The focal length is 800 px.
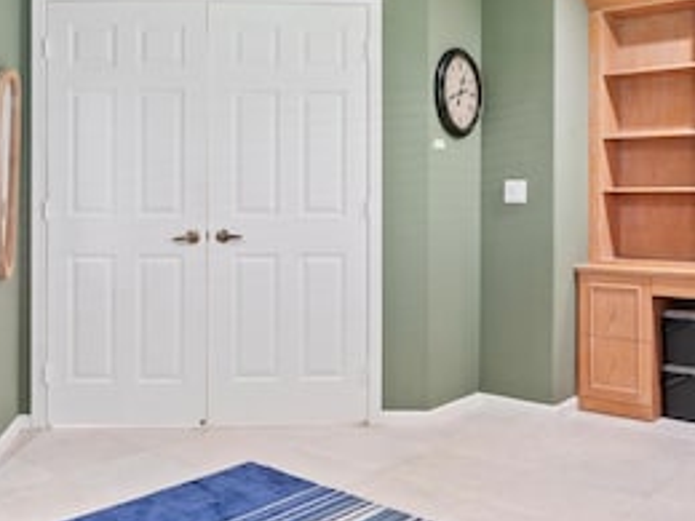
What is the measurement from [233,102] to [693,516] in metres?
2.81

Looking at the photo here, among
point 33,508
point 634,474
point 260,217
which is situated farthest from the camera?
point 260,217

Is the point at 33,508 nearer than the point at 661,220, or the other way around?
the point at 33,508

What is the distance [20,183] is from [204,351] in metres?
1.29

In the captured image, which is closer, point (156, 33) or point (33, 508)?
point (33, 508)

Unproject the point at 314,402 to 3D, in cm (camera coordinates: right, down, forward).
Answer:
(-19, 76, 430)

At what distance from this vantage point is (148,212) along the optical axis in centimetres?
413

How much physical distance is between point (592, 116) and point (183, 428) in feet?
9.79

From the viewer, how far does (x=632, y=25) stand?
4928 mm

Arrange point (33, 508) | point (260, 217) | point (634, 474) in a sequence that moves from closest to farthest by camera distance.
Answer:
point (33, 508)
point (634, 474)
point (260, 217)

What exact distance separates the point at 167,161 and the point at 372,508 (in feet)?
6.81

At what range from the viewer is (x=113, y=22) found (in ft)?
13.2

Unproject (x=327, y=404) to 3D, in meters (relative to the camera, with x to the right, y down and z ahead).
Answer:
(-0.12, 0.77, 4.32)

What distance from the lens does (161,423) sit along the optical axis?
13.7 ft

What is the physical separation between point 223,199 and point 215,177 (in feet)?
0.40

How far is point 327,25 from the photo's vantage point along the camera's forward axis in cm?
422

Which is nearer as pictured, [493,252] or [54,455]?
[54,455]

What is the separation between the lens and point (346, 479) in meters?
3.46

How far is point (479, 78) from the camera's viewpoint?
473 cm

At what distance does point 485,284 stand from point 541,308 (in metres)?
0.37

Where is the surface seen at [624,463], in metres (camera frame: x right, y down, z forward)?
(1.24, 0.92, 3.75)

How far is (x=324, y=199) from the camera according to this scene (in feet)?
14.1

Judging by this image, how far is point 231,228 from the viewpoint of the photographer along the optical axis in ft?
13.8
